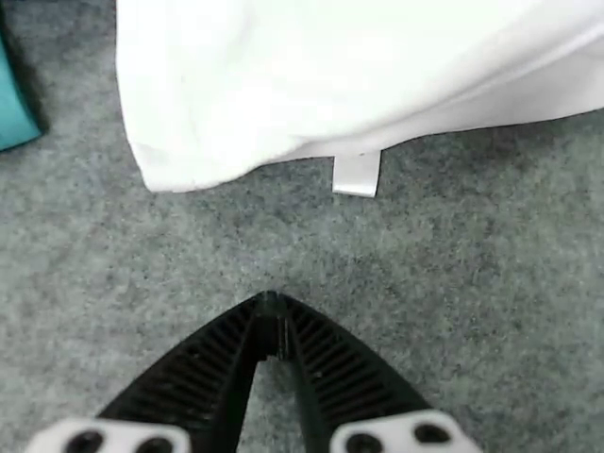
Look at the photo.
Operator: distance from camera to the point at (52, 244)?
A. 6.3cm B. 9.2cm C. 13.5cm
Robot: C
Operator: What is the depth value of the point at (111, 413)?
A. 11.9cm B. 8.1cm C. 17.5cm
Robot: B
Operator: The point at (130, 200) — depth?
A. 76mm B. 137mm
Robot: B
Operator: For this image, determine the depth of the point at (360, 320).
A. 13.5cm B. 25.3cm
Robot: A
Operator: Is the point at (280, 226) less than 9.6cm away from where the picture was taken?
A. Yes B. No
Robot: B
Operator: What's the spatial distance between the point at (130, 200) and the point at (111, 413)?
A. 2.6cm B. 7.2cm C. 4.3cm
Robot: B
